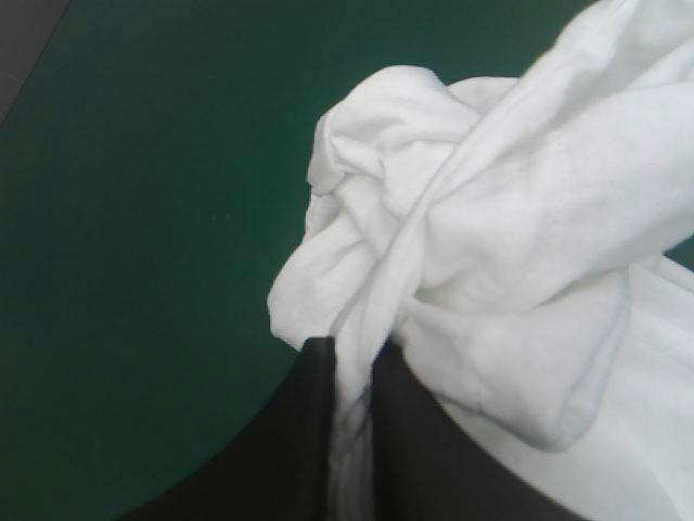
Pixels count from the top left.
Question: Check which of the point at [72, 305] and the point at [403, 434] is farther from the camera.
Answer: The point at [72, 305]

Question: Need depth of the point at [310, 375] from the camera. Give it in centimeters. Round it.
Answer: 10 centimeters

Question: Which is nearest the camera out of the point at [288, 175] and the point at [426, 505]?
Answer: The point at [426, 505]

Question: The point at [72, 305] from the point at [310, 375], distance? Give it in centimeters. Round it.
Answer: 37 centimeters

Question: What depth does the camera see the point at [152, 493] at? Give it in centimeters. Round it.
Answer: 31 centimeters

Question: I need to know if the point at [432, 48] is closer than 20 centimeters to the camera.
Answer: No

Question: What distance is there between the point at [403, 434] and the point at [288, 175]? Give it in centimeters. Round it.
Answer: 25 centimeters

